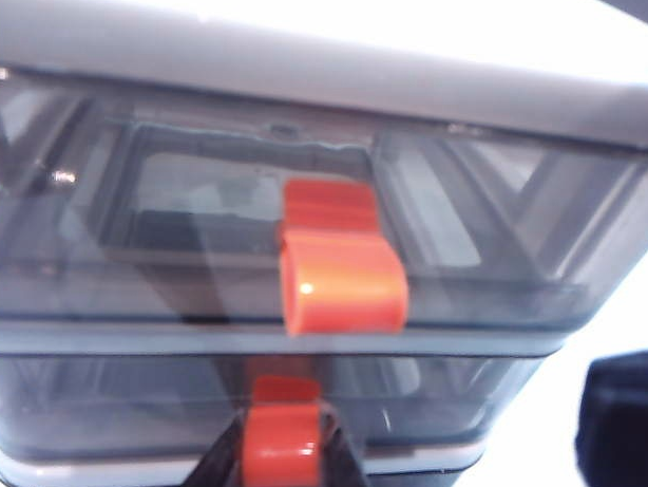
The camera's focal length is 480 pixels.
the surface at (477, 371) camera range ... 14.5 centimeters
nearer item, the surface at (175, 460) vs the surface at (395, 190) ... the surface at (395, 190)
the surface at (377, 454) observed depth ... 16.2 centimeters
depth margin the surface at (438, 414) over the surface at (216, 226) ... 5.2 centimeters
camera range to the surface at (342, 85) ... 8.9 centimeters
straight-line distance the surface at (438, 414) to the surface at (377, 454) ... 2.5 centimeters
the surface at (216, 226) → the surface at (342, 85) length ... 4.0 centimeters
